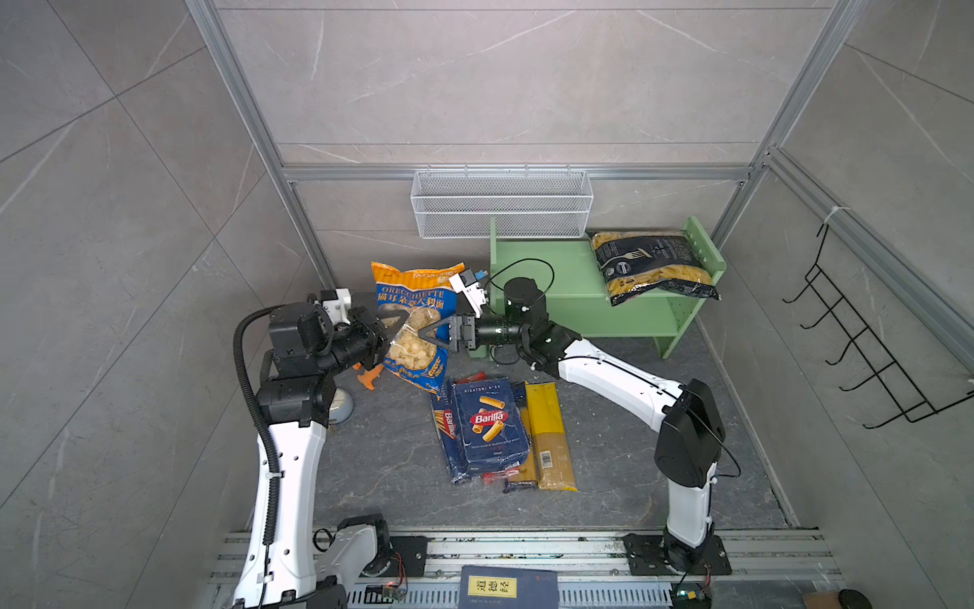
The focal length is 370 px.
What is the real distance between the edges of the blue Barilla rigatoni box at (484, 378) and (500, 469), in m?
0.212
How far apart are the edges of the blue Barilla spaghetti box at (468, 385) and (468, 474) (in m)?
0.200
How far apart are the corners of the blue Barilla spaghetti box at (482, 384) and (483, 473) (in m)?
0.203
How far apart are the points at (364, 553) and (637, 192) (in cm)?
102.4
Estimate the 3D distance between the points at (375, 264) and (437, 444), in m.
0.450
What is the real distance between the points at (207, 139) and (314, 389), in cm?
60.5
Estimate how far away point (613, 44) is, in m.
0.741
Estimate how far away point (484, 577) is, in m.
0.713
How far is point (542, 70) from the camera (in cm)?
77.3
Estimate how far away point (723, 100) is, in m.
0.828
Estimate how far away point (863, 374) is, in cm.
69.7
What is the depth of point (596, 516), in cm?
80.1
